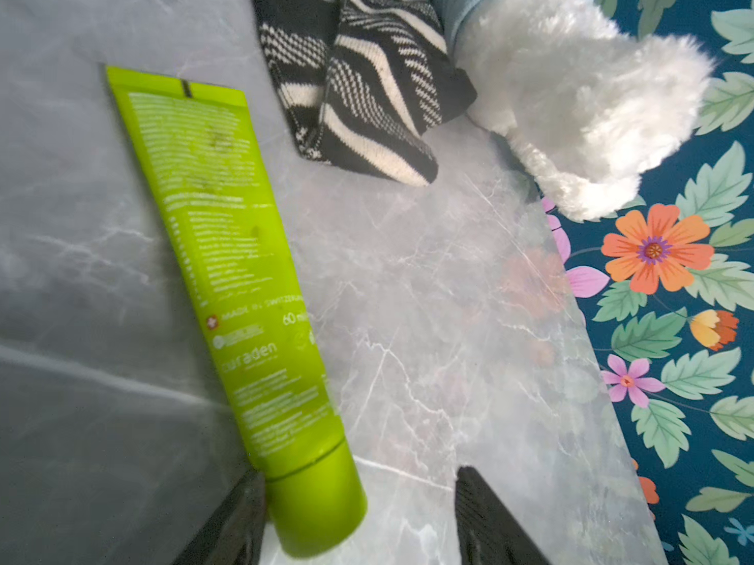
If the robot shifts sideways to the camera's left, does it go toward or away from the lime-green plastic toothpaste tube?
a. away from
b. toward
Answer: b
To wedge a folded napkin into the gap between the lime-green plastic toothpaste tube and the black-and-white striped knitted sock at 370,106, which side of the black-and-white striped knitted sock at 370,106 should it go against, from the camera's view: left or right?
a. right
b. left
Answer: b
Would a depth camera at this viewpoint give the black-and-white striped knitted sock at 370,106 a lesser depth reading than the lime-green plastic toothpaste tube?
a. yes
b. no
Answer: b
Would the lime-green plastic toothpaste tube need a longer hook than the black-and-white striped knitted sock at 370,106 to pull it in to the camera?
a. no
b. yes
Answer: a
